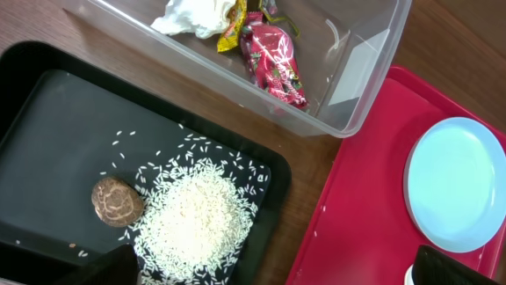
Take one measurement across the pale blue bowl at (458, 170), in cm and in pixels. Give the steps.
Actual size: about 18.4 cm
Edge pixels: (454, 252), (460, 118)
Size in pixels = sqrt((460 - 454)^2 + (252 - 118)^2) = 134 px
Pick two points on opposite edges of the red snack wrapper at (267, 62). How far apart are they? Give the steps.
Actual size: about 5.1 cm
Edge pixels: (247, 67), (294, 56)
Size in pixels = sqrt((294 - 247)^2 + (67 - 56)^2) = 48 px
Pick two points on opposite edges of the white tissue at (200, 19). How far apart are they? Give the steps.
Actual size: about 7.3 cm
Edge pixels: (155, 19), (228, 19)
Size in pixels = 228 - 155 = 73 px
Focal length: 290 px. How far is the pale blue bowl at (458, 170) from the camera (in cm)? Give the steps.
Depth = focal length * actual size / size in pixels = 290 * 18.4 / 134 = 39.8 cm
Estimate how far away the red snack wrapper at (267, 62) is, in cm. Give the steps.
Depth = focal length * actual size / size in pixels = 290 * 5.1 / 48 = 30.8 cm
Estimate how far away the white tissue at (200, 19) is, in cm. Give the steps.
Depth = focal length * actual size / size in pixels = 290 * 7.3 / 73 = 29.0 cm
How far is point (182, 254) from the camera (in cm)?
29.5
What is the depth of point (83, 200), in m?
0.272
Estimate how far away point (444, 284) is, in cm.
7.8
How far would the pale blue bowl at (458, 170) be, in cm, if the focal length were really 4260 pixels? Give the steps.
Depth = focal length * actual size / size in pixels = 4260 * 18.4 / 134 = 585.0 cm
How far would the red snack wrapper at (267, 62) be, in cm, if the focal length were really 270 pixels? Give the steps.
Depth = focal length * actual size / size in pixels = 270 * 5.1 / 48 = 28.7 cm
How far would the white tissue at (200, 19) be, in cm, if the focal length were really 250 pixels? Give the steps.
Depth = focal length * actual size / size in pixels = 250 * 7.3 / 73 = 25.0 cm
